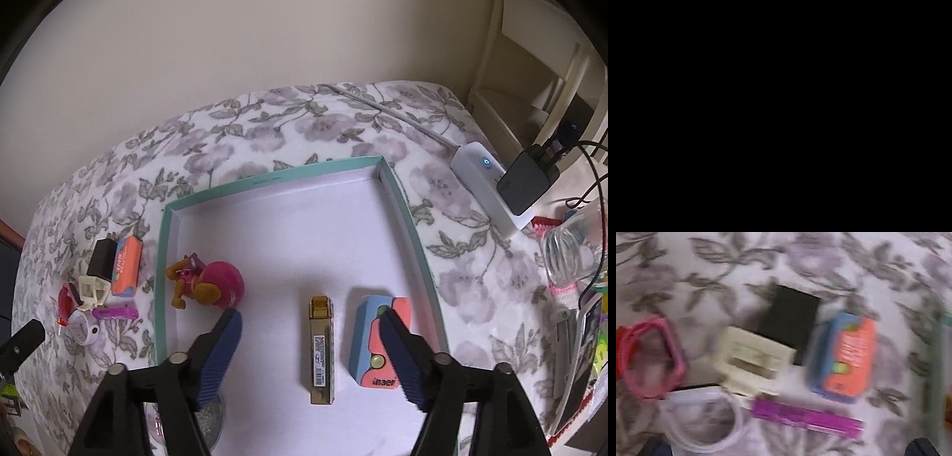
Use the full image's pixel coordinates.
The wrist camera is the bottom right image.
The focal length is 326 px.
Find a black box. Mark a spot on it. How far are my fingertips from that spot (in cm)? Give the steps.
Where the fingertips would meet: pixel (785, 438), depth ~ 13.1 cm
Black box: pixel (791, 318), depth ~ 24.7 cm
Forward = object depth - fingertip depth = 24.7 - 13.1 = 11.6 cm
Right of the fingertips ~ 0.4 cm
Down from the fingertips ~ -6.1 cm
Distance = sqrt(forward**2 + right**2 + down**2) = sqrt(11.6**2 + 0.4**2 + (-6.1)**2) = 13.1 cm
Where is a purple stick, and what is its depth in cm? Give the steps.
Pixel: (806, 418)
Edge pixels: (751, 405), (862, 431)
Size in the image = sqrt((862 - 751)**2 + (431 - 405)**2) = 114 px
Physical size ~ 8.3 cm
Depth = focal length * physical size / size in the image = 326 * 8.3 / 114 = 23.7 cm
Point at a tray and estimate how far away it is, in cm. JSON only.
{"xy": [942, 372], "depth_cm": 23.7}
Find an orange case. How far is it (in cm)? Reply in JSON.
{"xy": [843, 358], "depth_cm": 24.5}
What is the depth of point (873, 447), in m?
0.238
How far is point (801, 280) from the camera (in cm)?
29.5
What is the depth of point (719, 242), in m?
0.307
